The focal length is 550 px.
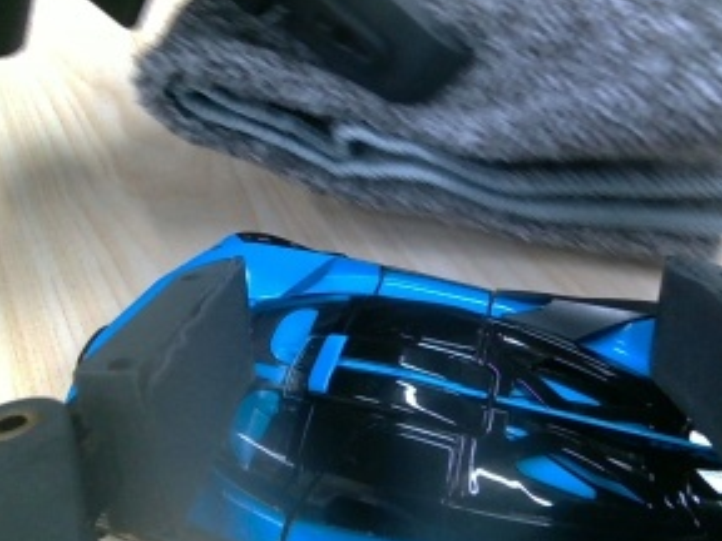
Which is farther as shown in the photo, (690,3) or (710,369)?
(690,3)

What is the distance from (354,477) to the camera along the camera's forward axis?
9.0 cm

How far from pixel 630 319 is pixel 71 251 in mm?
157

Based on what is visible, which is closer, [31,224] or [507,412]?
[507,412]

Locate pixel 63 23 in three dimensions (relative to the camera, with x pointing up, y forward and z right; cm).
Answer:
(11.6, 26.5, -13.9)

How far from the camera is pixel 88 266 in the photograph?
0.17 m

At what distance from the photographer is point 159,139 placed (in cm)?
20.0

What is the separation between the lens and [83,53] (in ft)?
0.80

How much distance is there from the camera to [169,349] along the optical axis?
66mm

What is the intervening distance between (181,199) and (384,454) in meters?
0.12

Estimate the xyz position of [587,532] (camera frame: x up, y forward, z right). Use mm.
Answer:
(-40, 80, 34)

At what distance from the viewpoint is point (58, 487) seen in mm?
51

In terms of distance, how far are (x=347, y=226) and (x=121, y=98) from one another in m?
0.12

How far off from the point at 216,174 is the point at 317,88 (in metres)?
0.07

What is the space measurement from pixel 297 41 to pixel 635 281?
0.10 meters

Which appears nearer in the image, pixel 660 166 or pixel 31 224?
pixel 660 166

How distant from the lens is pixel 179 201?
0.18m

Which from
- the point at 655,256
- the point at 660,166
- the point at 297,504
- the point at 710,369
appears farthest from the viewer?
the point at 655,256

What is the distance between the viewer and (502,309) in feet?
0.35

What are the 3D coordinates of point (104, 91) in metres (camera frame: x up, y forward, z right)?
(0.072, 0.224, -0.102)

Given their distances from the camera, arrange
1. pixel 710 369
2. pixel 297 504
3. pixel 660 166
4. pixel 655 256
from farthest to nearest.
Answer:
pixel 655 256, pixel 660 166, pixel 297 504, pixel 710 369

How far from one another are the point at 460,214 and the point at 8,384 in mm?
123

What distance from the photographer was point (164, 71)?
0.13 m
